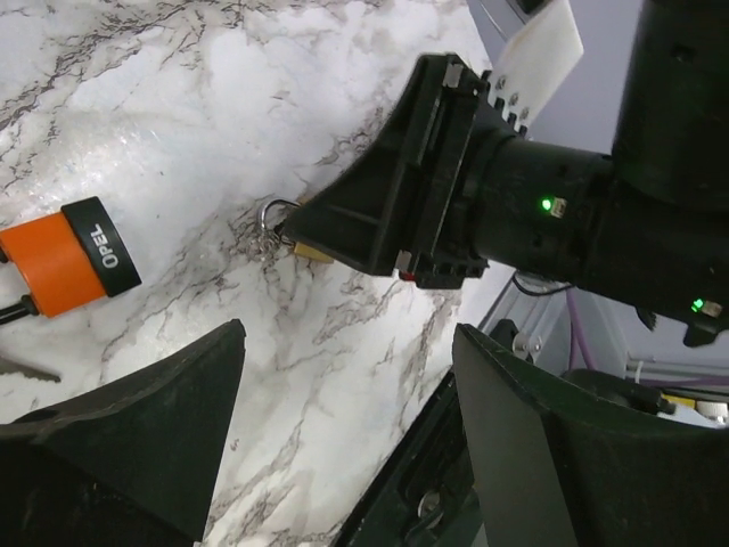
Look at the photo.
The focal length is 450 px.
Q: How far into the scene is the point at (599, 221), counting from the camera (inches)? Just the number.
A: 6.5
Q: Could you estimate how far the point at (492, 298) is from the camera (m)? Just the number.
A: 0.438
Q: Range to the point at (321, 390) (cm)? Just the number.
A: 30.6
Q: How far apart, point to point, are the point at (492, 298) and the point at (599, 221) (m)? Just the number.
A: 0.279
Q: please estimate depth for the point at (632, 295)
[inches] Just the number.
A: 6.6
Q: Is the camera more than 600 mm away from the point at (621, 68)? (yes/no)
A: no
